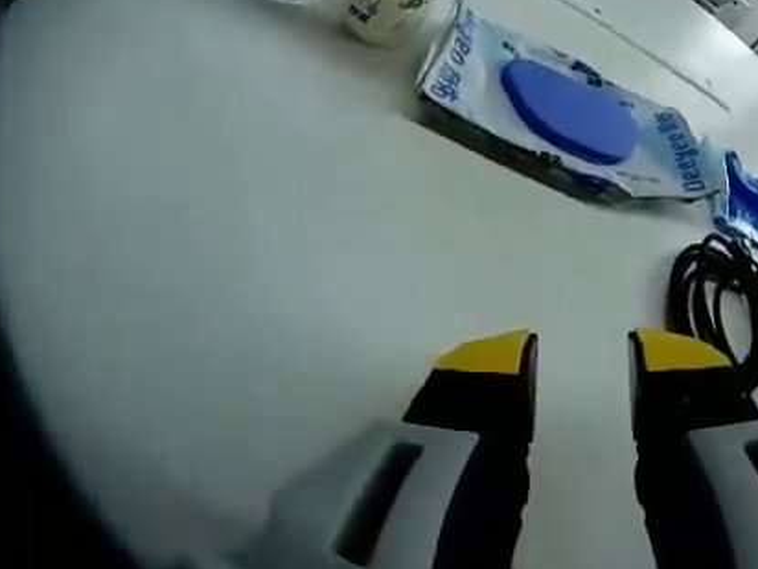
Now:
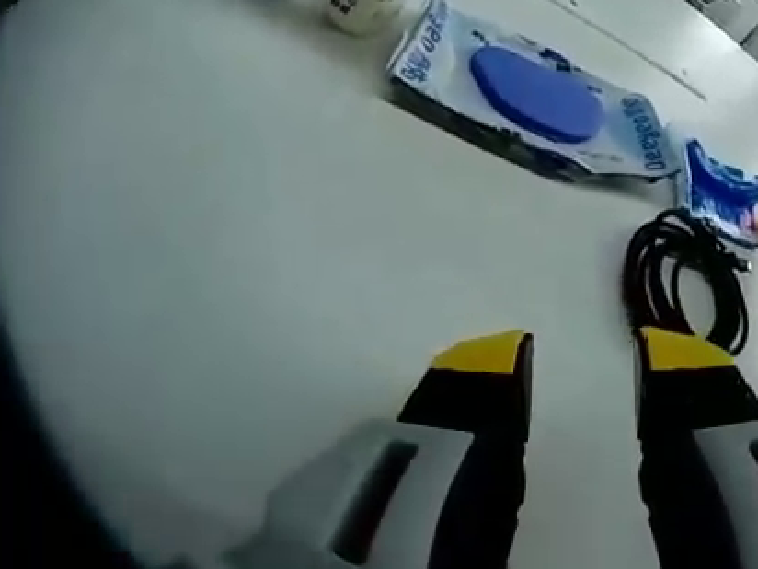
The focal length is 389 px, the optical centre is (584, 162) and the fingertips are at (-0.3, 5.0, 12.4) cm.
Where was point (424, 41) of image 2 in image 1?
[453, 54]
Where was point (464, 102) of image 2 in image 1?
[498, 121]
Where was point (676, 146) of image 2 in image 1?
[714, 164]
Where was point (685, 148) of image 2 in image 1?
[724, 163]
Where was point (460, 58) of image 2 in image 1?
[491, 72]
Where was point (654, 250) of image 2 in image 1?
[696, 276]
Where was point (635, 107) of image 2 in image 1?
[669, 123]
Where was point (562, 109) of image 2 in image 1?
[597, 127]
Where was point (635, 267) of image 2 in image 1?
[679, 293]
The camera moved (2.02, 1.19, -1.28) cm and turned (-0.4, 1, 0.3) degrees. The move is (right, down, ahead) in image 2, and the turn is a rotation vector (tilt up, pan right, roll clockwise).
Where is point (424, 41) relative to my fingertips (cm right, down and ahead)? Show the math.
In image 1: (453, 54)
Lens distortion: too large to triangulate
Estimated depth ≈ 21.6 cm
Right of the camera ≈ -9.8 cm
Down from the camera ≈ -7.4 cm
From the fingertips = (right, down, depth) - fingertips = (-9.8, -7.4, 21.6) - (-0.3, 5.0, 12.4) = (-9.5, -12.4, 9.2) cm
Is that point where the fingertips would close? no
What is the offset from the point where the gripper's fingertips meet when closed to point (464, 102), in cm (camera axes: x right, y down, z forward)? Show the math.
In image 1: (498, 121)
Lens distortion: too large to triangulate
Estimated depth ≈ 22.4 cm
Right of the camera ≈ -7.2 cm
Down from the camera ≈ -3.6 cm
From the fingertips = (right, down, depth) - fingertips = (-7.2, -3.6, 22.4) - (-0.3, 5.0, 12.4) = (-6.9, -8.6, 10.0) cm
Is that point where the fingertips would close? no
